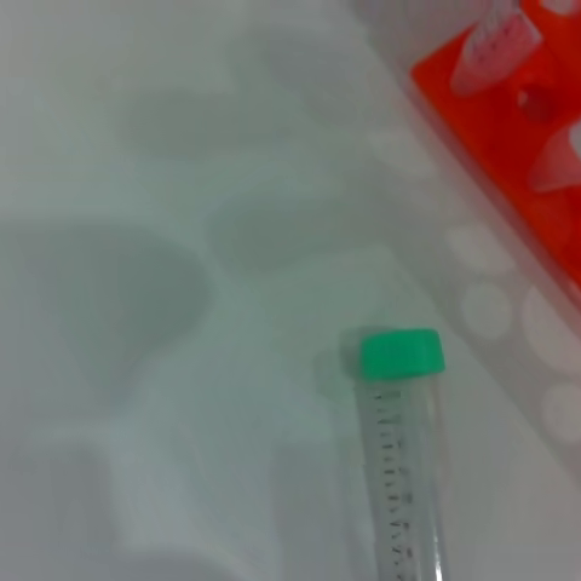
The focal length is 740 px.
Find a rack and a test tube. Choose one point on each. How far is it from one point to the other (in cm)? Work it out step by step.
Rack: pixel (507, 127), depth: about 21.7 cm
Test tube: pixel (402, 460), depth: about 19.4 cm
Gap in the image plane: about 9.9 cm
Depth gap = 21.7 - 19.4 = 2.3 cm
Distance = sqrt(gap in the image plane^2 + depth gap^2) = sqrt(9.9^2 + 2.3^2) = 10.2 cm
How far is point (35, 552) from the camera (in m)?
0.167
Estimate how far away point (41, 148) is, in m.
0.189
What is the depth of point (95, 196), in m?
0.190
